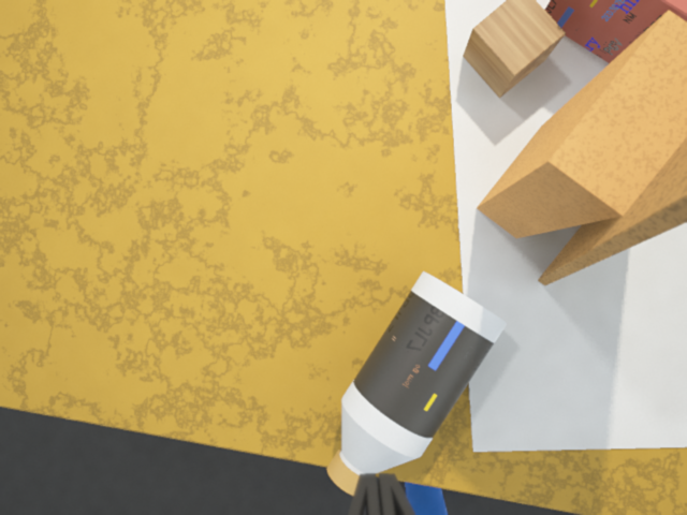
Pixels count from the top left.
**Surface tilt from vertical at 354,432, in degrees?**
44 deg

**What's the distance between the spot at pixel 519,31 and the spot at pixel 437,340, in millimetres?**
205 millimeters

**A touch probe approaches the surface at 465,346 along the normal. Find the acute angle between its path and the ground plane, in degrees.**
68 deg

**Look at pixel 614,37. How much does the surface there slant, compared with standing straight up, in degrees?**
0 deg

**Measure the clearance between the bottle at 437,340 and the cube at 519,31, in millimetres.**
139 millimeters

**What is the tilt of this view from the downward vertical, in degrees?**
5 deg

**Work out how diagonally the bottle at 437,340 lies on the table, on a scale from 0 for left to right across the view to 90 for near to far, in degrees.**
58 deg

